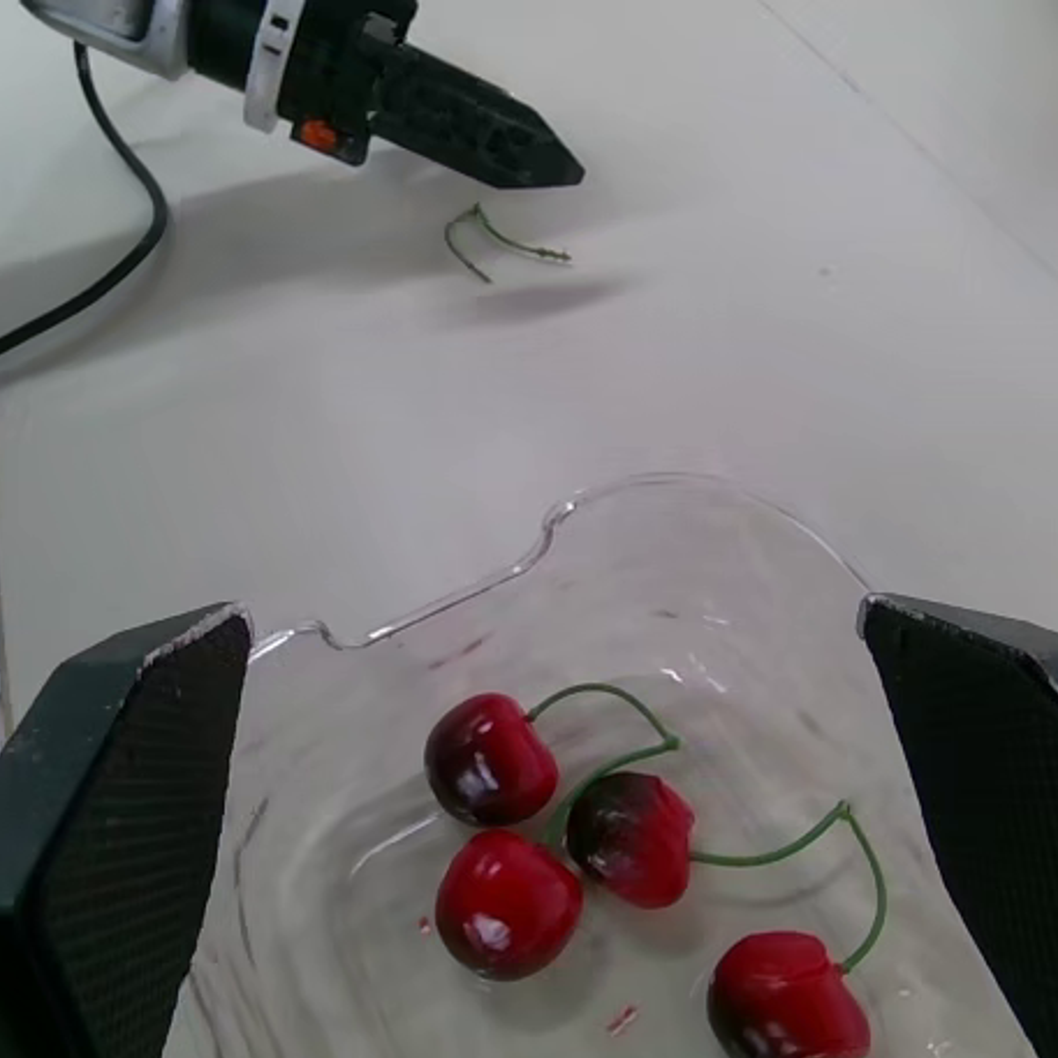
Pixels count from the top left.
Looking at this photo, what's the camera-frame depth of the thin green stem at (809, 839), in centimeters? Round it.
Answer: Roughly 23 centimeters
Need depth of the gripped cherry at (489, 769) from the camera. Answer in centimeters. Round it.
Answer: Roughly 22 centimeters
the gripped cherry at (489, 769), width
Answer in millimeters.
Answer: Roughly 29 millimeters
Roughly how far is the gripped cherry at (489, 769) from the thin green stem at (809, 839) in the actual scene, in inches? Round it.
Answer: Roughly 3 inches
